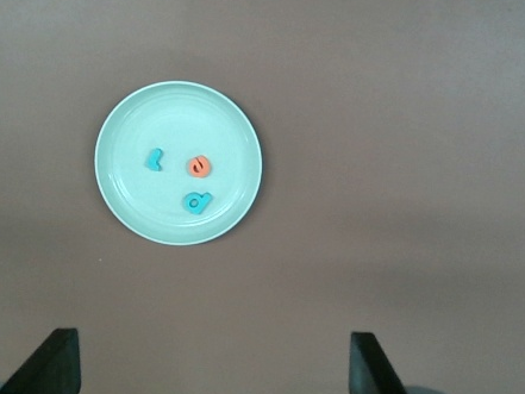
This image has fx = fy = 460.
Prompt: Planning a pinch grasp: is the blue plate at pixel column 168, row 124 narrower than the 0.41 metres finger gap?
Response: yes

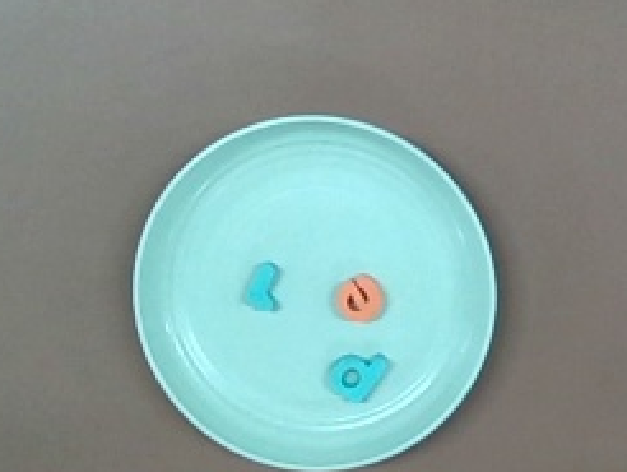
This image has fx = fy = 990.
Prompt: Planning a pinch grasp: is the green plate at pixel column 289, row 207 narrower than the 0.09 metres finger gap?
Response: no

